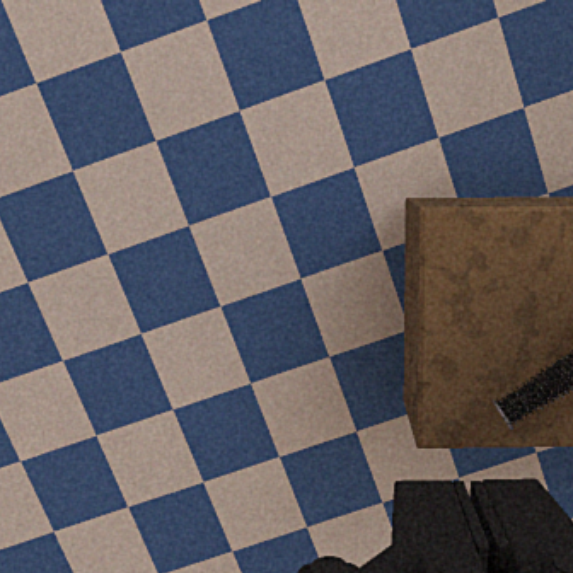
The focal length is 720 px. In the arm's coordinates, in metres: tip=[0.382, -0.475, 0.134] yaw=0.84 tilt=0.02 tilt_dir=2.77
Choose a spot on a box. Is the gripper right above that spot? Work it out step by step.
Box: at (546, 290)
Going straight down, the gripper lands at: (433, 443)
Gap right in the image ≈ 0.015 m
Gap up in the image ≈ 0.039 m
Image right, in the arm's axes = (cos(yaw), sin(yaw)) = (cos(0.84), sin(0.84)) = (0.667, 0.745)
Image up, in the arm's axes = (-sin(yaw), cos(yaw)) = (-0.745, 0.667)
Move = gap right · image right + gap up · image up = 0.015 · (0.667, 0.745) + 0.039 · (-0.745, 0.667) = (-0.019, 0.037) m
Target = tip + move = (0.382, -0.475) + (-0.019, 0.037) = (0.363, -0.438) m
Length of the move = √((-0.019)² + 0.037²) = 0.042 m
Lined up (within 0.02 m)? 0.042 ≥ 0.02, so no
